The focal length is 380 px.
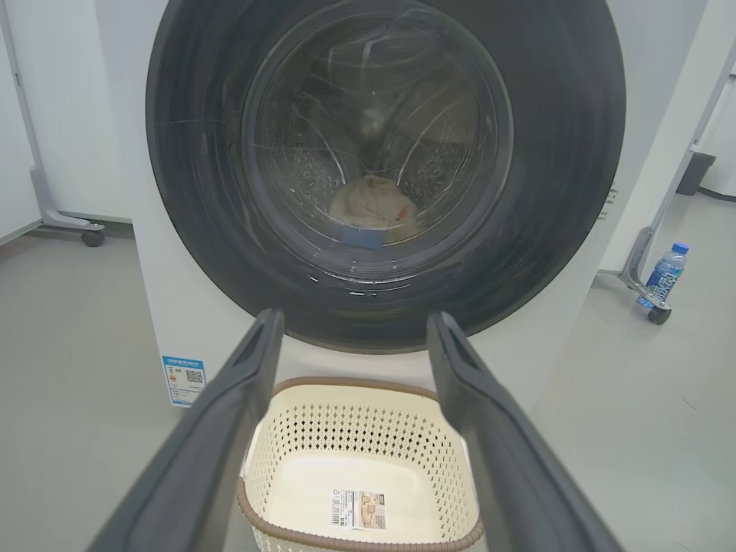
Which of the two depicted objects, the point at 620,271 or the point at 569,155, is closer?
the point at 569,155

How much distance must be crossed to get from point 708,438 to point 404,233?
2.431 feet

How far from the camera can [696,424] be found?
2.449 feet

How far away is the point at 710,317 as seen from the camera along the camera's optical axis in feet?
3.730

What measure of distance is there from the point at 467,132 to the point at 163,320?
0.471 meters

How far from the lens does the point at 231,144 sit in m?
0.398

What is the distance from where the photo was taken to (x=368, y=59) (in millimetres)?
390

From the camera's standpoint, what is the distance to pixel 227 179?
40.9cm

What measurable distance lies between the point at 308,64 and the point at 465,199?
23.5cm

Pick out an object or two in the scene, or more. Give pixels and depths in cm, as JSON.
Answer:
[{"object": "dark caster", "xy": [90, 237], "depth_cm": 104.9}]

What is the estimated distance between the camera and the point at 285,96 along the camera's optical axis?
401 millimetres

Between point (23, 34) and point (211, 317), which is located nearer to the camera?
point (211, 317)

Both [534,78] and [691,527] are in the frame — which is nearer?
[534,78]

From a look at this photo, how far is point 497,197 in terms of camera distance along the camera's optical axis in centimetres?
42.3

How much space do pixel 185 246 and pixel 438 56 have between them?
1.136ft

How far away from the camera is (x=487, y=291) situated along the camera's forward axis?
1.422ft

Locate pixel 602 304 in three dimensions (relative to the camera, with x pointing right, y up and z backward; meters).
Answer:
(0.702, -0.087, -1.136)

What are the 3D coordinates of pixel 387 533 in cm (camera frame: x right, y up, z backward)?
(2.6, -34.1, -49.5)
